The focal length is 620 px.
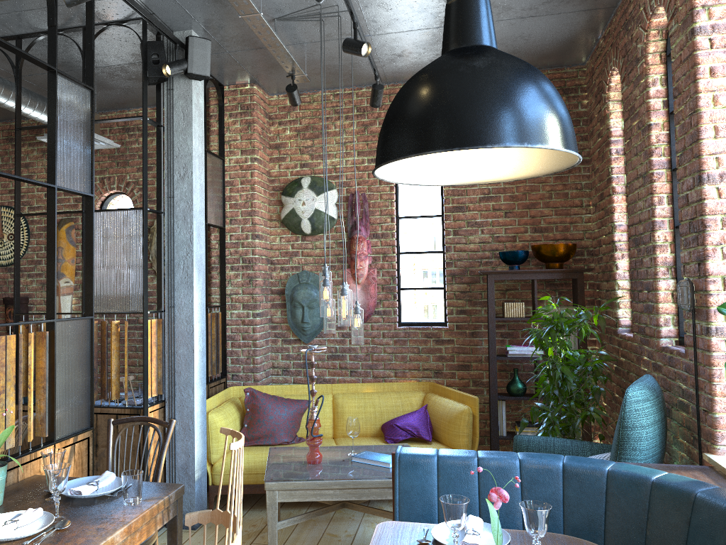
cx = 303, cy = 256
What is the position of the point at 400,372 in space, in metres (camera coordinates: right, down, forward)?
(0.82, 0.98, 5.28)

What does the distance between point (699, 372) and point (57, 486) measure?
2.73 m

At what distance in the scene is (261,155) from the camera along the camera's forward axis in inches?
214

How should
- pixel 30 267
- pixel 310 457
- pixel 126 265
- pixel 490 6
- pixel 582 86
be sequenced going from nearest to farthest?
pixel 490 6, pixel 310 457, pixel 126 265, pixel 582 86, pixel 30 267

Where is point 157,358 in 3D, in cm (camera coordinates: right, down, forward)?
(-97, 68, 416)

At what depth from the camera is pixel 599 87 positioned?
456cm

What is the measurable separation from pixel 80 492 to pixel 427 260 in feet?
11.8

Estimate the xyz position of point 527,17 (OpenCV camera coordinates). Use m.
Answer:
(1.48, -1.58, 4.14)

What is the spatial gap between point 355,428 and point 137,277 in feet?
5.51

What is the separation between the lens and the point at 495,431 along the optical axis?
4.75 meters

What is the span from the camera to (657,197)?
3405 millimetres

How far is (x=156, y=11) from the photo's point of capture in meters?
3.95

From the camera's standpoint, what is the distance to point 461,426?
14.6 feet

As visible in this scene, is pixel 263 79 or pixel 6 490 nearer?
pixel 6 490

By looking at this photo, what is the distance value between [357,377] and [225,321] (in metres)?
1.24

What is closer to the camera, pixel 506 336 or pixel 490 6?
pixel 490 6

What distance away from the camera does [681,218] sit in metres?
2.96

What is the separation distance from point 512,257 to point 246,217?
2.18 meters

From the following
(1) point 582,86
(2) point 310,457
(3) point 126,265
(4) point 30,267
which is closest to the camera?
(2) point 310,457

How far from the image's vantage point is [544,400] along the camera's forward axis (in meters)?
4.00

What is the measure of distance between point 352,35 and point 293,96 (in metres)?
0.63

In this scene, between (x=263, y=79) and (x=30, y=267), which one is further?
(x=30, y=267)

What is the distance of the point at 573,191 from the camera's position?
5.01 m
